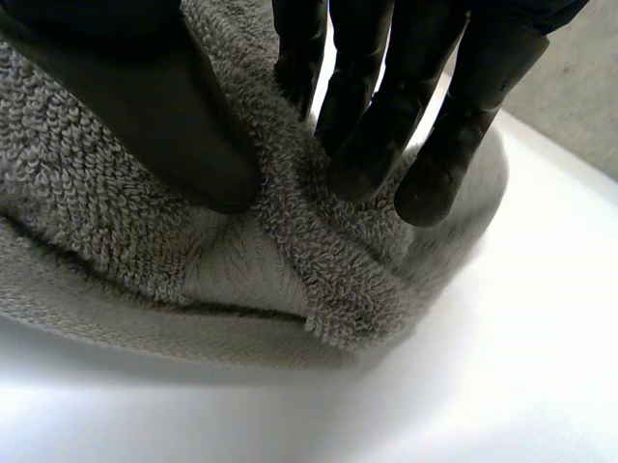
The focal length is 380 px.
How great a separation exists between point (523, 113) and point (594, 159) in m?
0.144

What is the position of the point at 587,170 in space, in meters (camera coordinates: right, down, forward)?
(0.421, -0.087, 0.563)

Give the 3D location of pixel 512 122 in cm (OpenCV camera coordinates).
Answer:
(35.8, -18.3, 65.4)

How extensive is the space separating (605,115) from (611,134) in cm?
3.2

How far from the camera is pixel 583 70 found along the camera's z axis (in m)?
0.599

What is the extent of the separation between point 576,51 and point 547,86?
60 mm

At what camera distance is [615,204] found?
46.2 centimetres

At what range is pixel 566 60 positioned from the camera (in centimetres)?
61.7

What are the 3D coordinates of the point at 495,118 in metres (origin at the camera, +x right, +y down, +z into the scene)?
(0.326, -0.189, 0.647)

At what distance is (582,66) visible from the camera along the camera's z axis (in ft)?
1.967

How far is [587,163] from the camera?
599 mm

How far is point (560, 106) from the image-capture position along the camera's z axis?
0.629 m

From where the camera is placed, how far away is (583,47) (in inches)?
23.50

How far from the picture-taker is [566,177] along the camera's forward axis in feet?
1.617

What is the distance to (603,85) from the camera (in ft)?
1.901
